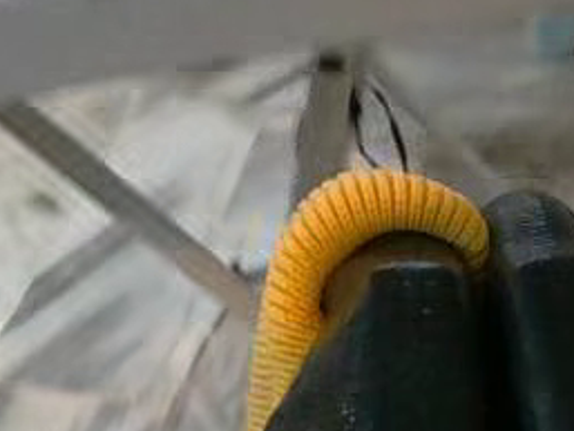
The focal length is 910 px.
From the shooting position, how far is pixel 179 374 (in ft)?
3.922

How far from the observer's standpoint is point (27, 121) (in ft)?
2.042

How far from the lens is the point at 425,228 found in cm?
8.5

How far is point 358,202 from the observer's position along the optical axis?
0.086 metres

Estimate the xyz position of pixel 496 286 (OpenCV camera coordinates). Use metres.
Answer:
(0.018, 0.006, 0.078)

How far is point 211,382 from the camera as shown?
116.2cm

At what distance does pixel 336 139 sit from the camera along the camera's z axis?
0.611 m

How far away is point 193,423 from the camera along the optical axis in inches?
44.25

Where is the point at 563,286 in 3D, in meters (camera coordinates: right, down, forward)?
(0.023, 0.006, 0.072)

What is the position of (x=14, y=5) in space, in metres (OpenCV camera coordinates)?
(-0.094, -0.073, 0.327)

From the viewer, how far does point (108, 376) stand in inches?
48.81

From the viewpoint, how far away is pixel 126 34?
0.325 meters
